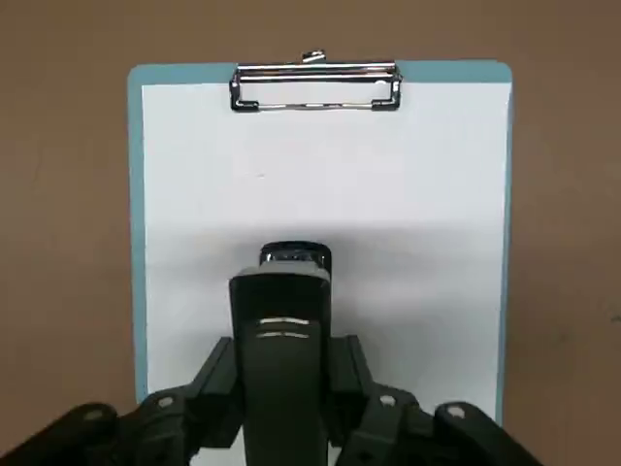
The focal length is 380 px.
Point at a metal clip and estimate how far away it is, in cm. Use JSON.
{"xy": [313, 68], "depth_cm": 21.0}
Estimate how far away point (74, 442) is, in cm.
8.2
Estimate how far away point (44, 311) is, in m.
0.230
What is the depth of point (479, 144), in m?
0.212
